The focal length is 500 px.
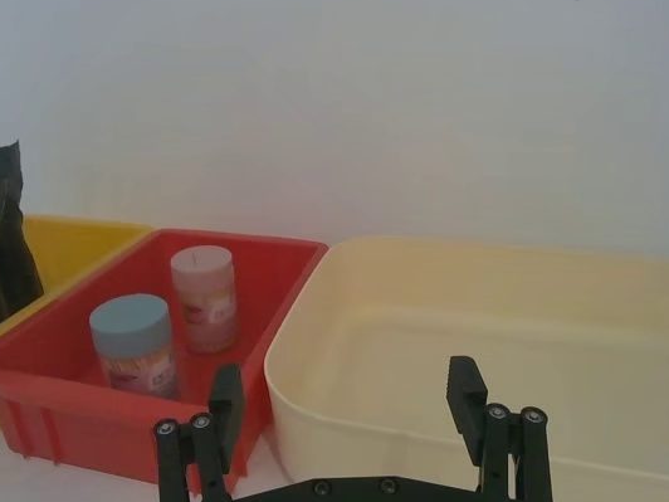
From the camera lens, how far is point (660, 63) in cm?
42.7

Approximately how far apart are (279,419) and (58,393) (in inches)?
4.91

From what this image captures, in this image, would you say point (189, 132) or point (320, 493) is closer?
point (320, 493)

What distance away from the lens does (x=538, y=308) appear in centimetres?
45.9

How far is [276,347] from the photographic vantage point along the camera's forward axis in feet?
0.99

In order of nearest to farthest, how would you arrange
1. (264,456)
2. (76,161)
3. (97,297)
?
(264,456) → (97,297) → (76,161)

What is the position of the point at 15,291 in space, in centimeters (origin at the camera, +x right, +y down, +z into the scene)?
(-29.1, 3.7, 44.2)

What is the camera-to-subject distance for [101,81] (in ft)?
1.73

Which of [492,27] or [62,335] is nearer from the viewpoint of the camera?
[62,335]

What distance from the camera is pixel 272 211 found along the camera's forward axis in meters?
0.55

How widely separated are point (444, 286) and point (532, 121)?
0.565 feet

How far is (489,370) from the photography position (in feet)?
1.35

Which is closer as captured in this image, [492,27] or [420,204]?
[492,27]

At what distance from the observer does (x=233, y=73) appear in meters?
0.50

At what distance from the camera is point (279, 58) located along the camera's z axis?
48.3 cm

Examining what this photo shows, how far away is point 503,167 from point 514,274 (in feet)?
0.35

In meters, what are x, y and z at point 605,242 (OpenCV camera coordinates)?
(0.266, -0.008, 0.492)

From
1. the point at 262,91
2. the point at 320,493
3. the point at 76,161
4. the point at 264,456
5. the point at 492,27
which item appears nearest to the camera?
the point at 320,493

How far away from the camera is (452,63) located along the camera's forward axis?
0.46 m

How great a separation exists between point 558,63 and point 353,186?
0.22 meters

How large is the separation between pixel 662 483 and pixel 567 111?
1.119 ft

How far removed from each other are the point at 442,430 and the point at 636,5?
378 mm

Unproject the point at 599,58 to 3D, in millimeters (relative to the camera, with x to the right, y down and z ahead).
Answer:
(229, -166, 434)
